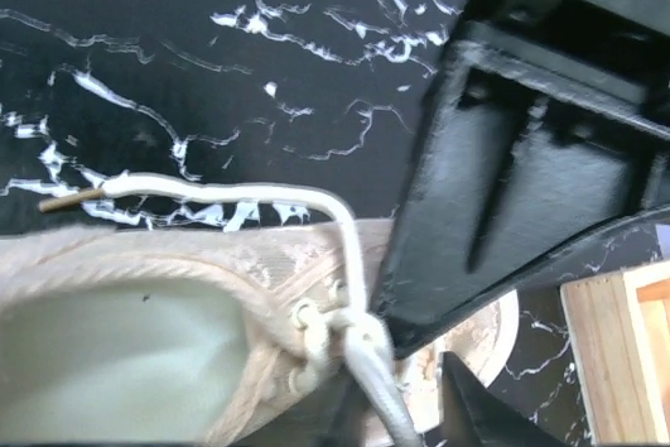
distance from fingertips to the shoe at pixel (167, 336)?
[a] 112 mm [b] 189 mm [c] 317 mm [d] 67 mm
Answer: d
